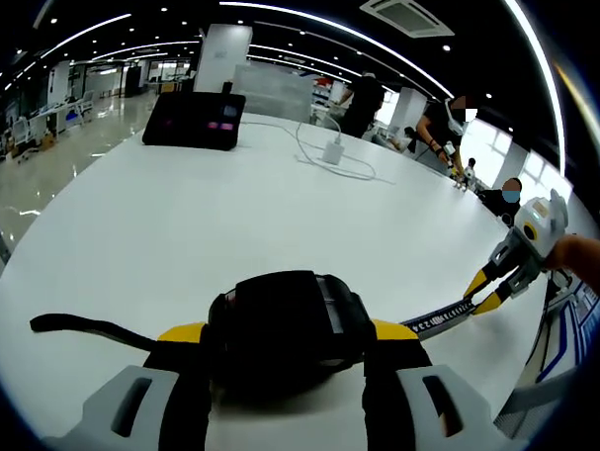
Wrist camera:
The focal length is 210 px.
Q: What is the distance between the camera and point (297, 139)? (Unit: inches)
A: Approximately 25.5 inches
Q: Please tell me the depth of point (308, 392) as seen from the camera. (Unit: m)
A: Approximately 0.117 meters
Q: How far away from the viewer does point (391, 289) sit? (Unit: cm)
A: Approximately 22.3 centimeters
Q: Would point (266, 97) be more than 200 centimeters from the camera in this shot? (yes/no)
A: No
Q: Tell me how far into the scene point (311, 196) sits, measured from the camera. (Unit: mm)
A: Approximately 351 millimeters
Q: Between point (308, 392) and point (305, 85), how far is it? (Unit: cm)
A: Approximately 130.5 centimeters
